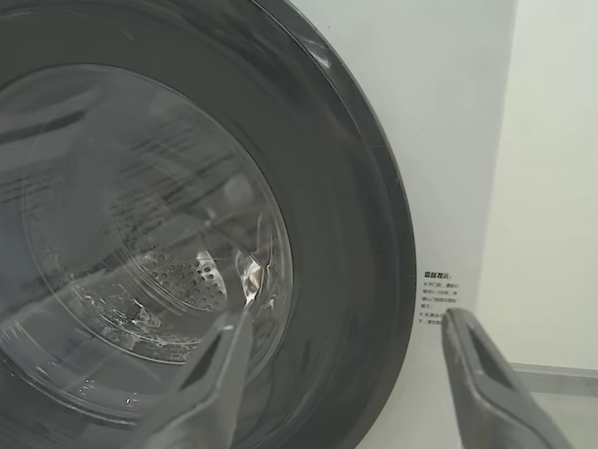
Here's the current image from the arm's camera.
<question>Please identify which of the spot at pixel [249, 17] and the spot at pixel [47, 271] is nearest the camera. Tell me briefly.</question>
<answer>The spot at pixel [249, 17] is closer to the camera.</answer>
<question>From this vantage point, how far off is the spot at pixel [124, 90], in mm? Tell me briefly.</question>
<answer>Close to 396 millimeters.</answer>
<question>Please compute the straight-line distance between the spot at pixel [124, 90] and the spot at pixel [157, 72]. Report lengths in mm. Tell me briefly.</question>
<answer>That's roughly 36 millimeters.</answer>
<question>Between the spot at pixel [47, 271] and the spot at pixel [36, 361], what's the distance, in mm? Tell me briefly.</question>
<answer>approx 84 millimeters</answer>
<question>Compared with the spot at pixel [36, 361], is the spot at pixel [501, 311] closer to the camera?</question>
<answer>nope</answer>
